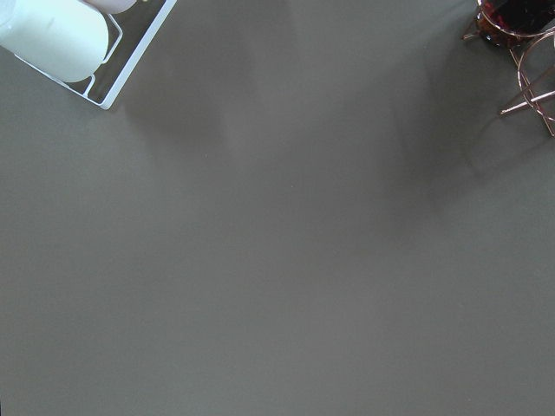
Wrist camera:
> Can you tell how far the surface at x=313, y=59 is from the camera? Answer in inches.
17.2 inches
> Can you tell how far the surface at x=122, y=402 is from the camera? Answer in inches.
16.3 inches
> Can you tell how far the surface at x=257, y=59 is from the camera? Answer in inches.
17.5 inches
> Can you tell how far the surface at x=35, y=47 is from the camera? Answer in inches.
13.1 inches
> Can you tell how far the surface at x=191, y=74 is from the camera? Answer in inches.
17.7 inches
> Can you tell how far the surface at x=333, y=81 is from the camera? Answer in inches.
17.0 inches
